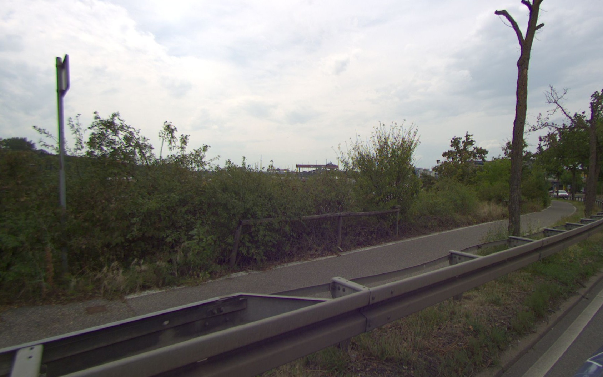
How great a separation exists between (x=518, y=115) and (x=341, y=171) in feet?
11.9

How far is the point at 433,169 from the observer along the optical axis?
33507 millimetres

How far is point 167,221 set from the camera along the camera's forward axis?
5106 millimetres

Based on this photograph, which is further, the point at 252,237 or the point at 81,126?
the point at 252,237

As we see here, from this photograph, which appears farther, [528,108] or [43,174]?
[528,108]

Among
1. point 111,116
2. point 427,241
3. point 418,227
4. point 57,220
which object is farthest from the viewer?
point 418,227

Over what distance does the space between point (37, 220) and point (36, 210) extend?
0.32m

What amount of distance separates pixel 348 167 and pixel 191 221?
4331 millimetres

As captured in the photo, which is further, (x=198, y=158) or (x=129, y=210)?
(x=198, y=158)

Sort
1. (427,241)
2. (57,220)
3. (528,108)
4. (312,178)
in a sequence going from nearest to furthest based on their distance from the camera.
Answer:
(57,220), (528,108), (312,178), (427,241)

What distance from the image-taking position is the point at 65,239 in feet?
13.9

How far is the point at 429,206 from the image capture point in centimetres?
1193

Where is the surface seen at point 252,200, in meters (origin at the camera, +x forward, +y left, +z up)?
(5.66, 0.77, -0.18)

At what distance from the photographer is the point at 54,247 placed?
385cm

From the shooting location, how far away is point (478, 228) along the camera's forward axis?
11272mm

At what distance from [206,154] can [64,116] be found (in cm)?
294

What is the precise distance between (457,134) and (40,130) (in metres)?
35.1

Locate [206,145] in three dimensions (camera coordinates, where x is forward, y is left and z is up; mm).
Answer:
(6981, 1840, 807)

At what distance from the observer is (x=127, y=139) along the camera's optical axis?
5.40 meters

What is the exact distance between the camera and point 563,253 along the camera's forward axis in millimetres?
6465

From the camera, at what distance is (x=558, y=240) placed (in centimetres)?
584

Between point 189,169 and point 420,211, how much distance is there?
23.6ft

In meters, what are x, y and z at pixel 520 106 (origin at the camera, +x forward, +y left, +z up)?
(6.54, -4.14, 1.49)
